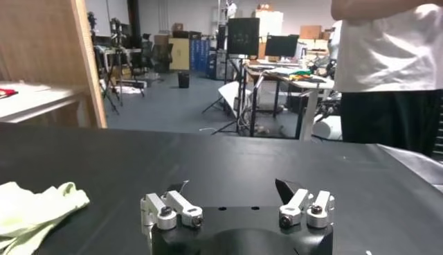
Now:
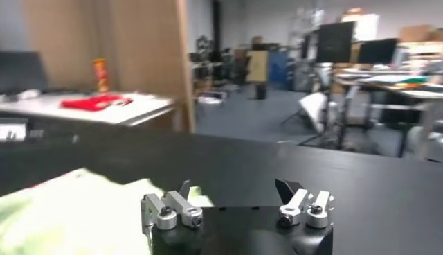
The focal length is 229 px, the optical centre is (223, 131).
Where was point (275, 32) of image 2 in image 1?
[196, 21]
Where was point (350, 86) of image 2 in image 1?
[258, 77]
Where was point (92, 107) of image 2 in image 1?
out of view
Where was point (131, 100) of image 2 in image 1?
[15, 92]
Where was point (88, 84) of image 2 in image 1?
out of view
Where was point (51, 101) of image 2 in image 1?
out of view
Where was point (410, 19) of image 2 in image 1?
[308, 20]
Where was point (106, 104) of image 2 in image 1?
out of view
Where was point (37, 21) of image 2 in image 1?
out of view
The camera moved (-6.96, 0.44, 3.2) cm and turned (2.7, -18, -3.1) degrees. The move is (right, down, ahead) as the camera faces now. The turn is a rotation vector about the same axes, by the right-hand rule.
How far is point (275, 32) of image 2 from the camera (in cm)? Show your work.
Match in image 1: (196, 21)
Lens distortion: small
Corrected for the turn = (196, 21) rotated by (-2.7, 18, 3.1) degrees = (274, 33)
Shift in x = 274 - 275 = -1 px, too small to triangulate
Estimated depth ~ 692.0 cm
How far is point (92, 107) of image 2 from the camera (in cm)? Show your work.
Match in image 1: out of view, so can't triangulate
Estimated depth ~ 108.9 cm
